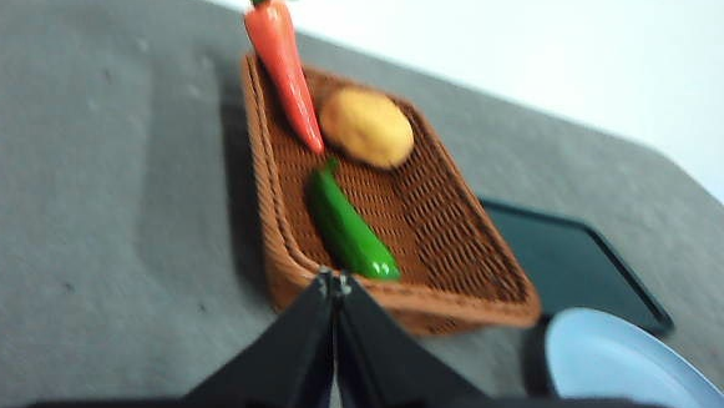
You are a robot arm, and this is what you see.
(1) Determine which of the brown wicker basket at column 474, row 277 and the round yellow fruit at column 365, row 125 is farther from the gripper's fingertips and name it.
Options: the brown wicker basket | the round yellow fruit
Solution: the round yellow fruit
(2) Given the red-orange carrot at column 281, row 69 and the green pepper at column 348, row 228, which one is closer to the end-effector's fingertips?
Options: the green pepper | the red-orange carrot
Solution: the green pepper
